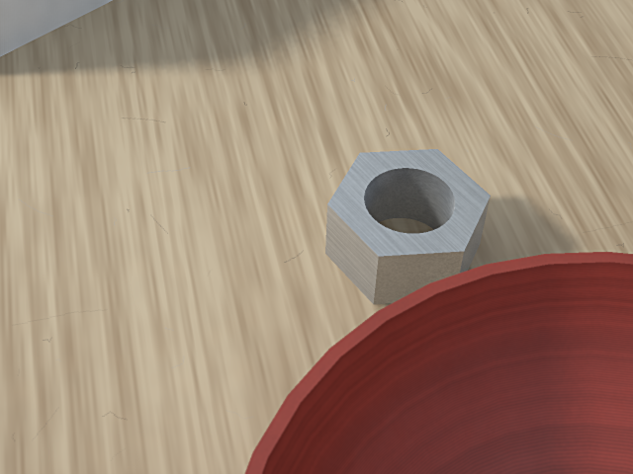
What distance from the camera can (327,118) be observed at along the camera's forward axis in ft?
1.039

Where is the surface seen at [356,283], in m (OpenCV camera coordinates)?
(0.011, 0.013, 0.269)

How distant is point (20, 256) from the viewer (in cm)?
27.5

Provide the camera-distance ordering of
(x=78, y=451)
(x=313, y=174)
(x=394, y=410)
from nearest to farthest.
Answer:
(x=394, y=410) → (x=78, y=451) → (x=313, y=174)

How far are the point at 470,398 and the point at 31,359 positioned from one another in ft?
0.368

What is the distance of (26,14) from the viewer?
33.2cm

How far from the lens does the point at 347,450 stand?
0.205 meters

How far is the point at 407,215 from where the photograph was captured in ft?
0.942

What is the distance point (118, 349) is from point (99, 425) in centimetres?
2.3

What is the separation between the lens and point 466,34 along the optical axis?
0.348 meters

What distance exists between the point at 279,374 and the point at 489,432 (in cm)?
5.7

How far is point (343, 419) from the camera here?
203mm

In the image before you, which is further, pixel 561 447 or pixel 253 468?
pixel 561 447

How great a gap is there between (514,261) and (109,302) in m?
0.112

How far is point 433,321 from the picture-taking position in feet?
0.696

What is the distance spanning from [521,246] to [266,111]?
9.4 cm

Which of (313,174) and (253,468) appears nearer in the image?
(253,468)

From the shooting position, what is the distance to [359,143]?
0.309 meters

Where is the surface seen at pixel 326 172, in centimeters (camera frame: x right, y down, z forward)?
(0.3, -2.0, 30.0)

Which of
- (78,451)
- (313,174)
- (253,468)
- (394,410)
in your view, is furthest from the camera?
(313,174)

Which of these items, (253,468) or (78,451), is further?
(78,451)

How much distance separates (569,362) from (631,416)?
0.019 m

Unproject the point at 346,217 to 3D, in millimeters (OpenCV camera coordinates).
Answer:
(8, -5, 260)
